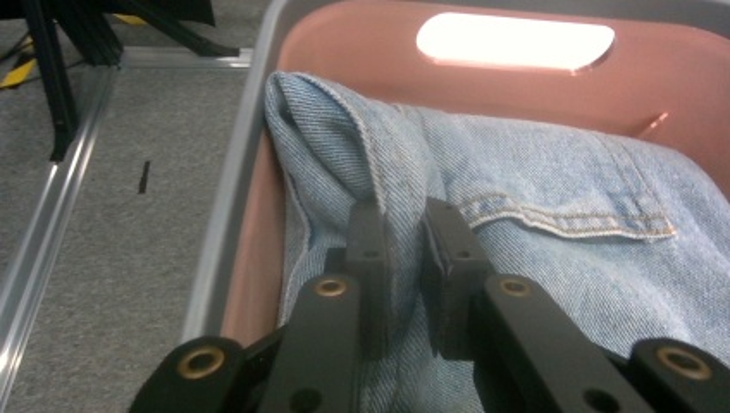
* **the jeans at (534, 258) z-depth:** 9.8 cm
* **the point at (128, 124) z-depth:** 101.3 cm
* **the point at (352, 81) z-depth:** 17.0 cm
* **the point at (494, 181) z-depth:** 12.0 cm
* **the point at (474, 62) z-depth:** 16.5 cm
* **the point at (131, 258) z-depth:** 85.0 cm
